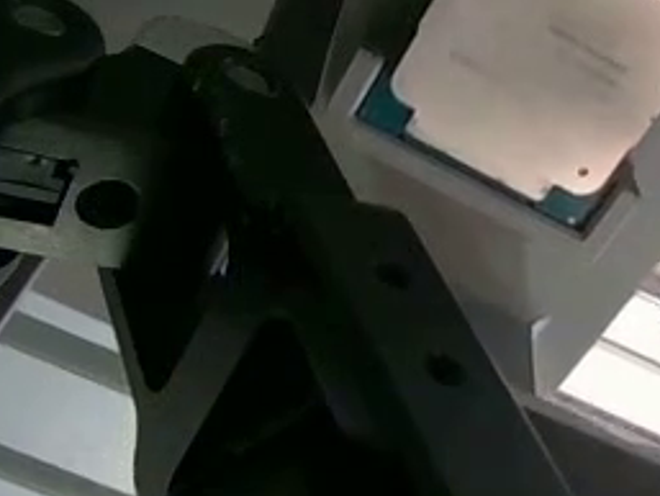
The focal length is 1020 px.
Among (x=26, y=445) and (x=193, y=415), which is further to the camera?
(x=26, y=445)

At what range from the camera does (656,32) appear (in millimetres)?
160

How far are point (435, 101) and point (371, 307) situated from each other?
0.094 metres

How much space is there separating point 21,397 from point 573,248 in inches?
5.28

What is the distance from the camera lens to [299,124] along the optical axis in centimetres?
11.4

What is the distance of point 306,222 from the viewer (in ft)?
0.308

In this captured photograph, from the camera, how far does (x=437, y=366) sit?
0.273ft

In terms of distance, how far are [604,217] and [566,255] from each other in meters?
0.021

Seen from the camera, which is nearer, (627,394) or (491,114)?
(491,114)

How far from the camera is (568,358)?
216 mm

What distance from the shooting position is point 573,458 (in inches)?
3.46

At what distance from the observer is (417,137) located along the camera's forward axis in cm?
17.8

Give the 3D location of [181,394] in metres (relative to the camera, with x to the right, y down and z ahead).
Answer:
(-0.015, 0.015, 0.109)

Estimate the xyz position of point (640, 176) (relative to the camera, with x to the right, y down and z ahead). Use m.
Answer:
(0.059, -0.014, 0.189)

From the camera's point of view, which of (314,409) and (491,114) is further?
(491,114)

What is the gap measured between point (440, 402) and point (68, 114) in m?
0.051

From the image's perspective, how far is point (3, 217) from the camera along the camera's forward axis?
0.104 meters

